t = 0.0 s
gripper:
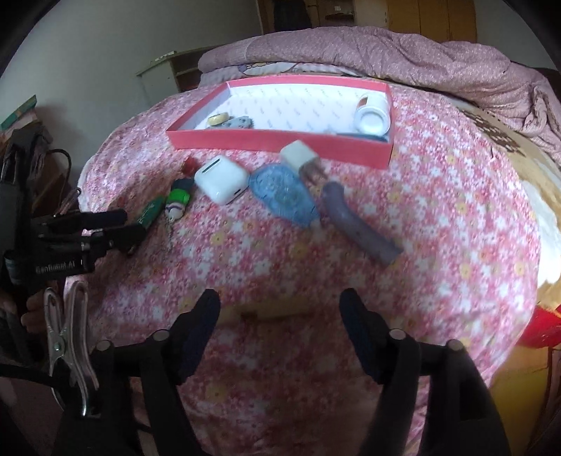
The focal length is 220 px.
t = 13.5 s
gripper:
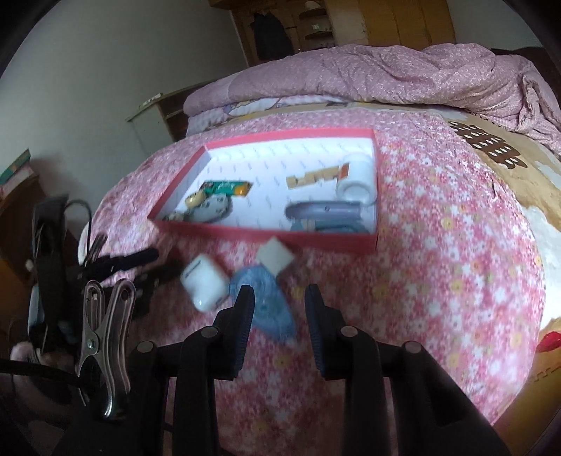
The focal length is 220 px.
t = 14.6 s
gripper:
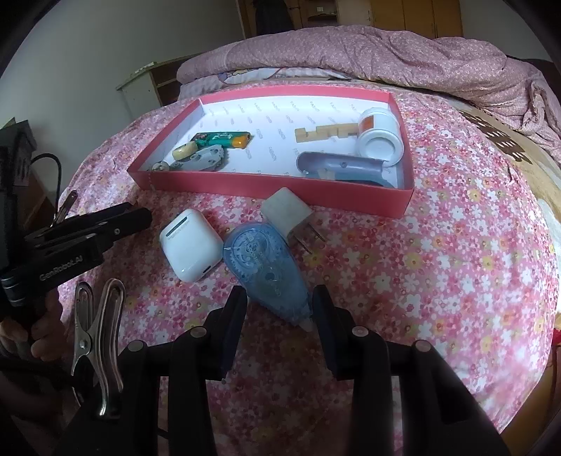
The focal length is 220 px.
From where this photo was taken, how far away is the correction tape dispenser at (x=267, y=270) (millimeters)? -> 128 mm
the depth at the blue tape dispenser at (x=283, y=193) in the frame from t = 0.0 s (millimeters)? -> 176 mm
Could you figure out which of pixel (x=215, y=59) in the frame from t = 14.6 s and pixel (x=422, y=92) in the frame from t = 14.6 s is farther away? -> Pixel (x=215, y=59) in the frame from t = 14.6 s
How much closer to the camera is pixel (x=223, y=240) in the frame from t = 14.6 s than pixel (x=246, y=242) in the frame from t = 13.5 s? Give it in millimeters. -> 62 mm
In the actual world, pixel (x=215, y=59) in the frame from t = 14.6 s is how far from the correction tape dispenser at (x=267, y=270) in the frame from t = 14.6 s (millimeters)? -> 894 mm
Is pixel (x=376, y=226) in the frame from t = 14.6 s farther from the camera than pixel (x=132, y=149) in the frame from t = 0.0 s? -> Nope
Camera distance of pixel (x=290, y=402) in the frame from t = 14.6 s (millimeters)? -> 97 mm
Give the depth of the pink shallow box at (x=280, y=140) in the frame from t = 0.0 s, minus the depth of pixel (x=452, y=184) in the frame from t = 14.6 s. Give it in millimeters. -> 56 mm
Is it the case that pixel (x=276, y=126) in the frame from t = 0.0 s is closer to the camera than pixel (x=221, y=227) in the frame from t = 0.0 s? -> Nope
